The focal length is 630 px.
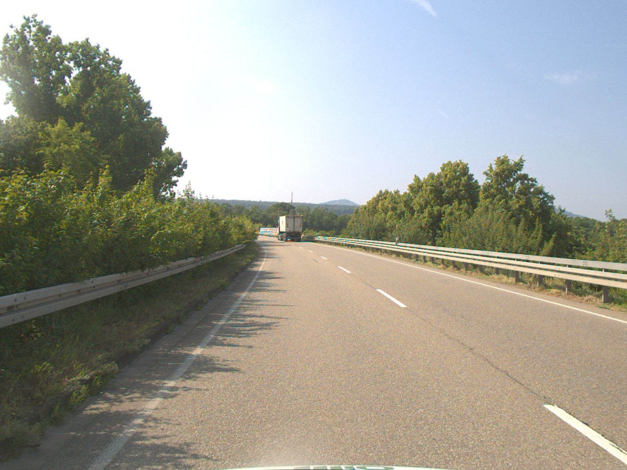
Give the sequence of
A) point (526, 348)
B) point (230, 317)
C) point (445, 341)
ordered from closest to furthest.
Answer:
point (526, 348), point (445, 341), point (230, 317)

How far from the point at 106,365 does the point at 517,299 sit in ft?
35.8

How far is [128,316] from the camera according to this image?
984cm

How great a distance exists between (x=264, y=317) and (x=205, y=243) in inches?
308

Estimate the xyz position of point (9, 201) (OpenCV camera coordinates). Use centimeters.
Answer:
(-341, -35, 709)

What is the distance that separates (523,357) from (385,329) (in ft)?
8.76

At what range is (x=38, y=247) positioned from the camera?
7.23 m

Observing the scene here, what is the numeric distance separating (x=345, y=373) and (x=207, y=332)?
3503mm

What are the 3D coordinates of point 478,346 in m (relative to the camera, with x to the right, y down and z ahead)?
(2.24, 1.44, 8.61)

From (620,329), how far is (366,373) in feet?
17.6

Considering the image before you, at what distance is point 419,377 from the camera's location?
22.3 feet

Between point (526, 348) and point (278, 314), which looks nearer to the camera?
point (526, 348)

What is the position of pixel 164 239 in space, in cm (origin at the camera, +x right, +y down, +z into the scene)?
(-285, 9, 1208)

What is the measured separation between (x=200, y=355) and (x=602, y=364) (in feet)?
16.1

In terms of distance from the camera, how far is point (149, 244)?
36.7 feet

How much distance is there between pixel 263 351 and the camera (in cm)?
820

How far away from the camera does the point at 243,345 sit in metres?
8.75

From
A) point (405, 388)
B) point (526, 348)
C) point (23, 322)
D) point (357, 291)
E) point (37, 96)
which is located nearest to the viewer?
point (405, 388)

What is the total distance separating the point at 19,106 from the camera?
250 ft

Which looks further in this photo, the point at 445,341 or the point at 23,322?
the point at 445,341

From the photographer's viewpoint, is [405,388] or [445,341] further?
[445,341]

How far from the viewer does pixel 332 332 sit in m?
9.85

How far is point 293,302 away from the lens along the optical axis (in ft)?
46.5
